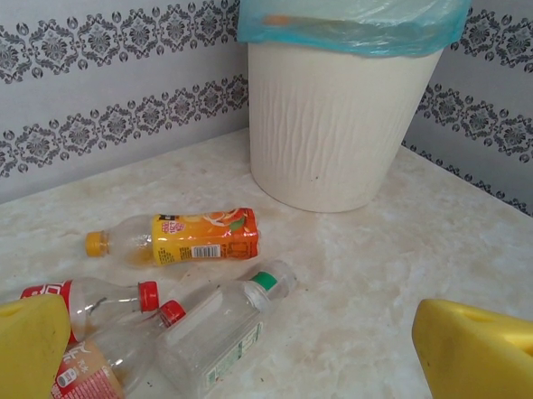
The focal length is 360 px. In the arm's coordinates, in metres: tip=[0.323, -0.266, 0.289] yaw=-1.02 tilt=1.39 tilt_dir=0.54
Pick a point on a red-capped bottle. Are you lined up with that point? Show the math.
Red-capped bottle: at (89, 295)
Going straight down, the gripper lands: below the picture
Offset right in the picture ≈ -0.139 m
Offset up in the picture ≈ 0.165 m
Picture right, in the arm's axes = (cos(yaw), sin(yaw)) = (cos(-1.02), sin(-1.02)) = (0.523, -0.852)
Picture up, in the arm's axes = (-sin(yaw), cos(yaw)) = (0.852, 0.523)
Move = offset right × picture right + offset up × picture up = -0.139 × (0.523, -0.852) + 0.165 × (0.852, 0.523) = (0.068, 0.205) m
Target = tip + move = (0.323, -0.266) + (0.068, 0.205) = (0.391, -0.061) m
Length of the move = √(0.068² + 0.205²) = 0.216 m
Lined up (within 0.02 m)? 0.216 ≥ 0.02, so no
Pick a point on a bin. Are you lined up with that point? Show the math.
Bin: at (339, 129)
Going straight down, the gripper lands: below the picture
Offset right in the picture ≈ 0.123 m
Offset up in the picture ≈ 0.327 m
Picture right, in the arm's axes = (cos(yaw), sin(yaw)) = (cos(-1.02), sin(-1.02)) = (0.523, -0.852)
Picture up, in the arm's axes = (-sin(yaw), cos(yaw)) = (0.852, 0.523)
Move = offset right × picture right + offset up × picture up = 0.123 × (0.523, -0.852) + 0.327 × (0.852, 0.523) = (0.343, 0.066) m
Target = tip + move = (0.323, -0.266) + (0.343, 0.066) = (0.666, -0.200) m
Length of the move = √(0.343² + 0.066²) = 0.349 m
Lined up (within 0.02 m)? 0.349 ≥ 0.02, so no
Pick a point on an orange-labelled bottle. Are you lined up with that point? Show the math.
Orange-labelled bottle: at (204, 236)
Going straight down, the gripper lands: below the picture
Offset right in the picture ≈ -0.030 m
Offset up in the picture ≈ 0.242 m
Picture right, in the arm's axes = (cos(yaw), sin(yaw)) = (cos(-1.02), sin(-1.02)) = (0.523, -0.852)
Picture up, in the arm's axes = (-sin(yaw), cos(yaw)) = (0.852, 0.523)
Move = offset right × picture right + offset up × picture up = -0.030 × (0.523, -0.852) + 0.242 × (0.852, 0.523) = (0.190, 0.152) m
Target = tip + move = (0.323, -0.266) + (0.190, 0.152) = (0.513, -0.114) m
Length of the move = √(0.190² + 0.152²) = 0.243 m
Lined up (within 0.02 m)? 0.243 ≥ 0.02, so no
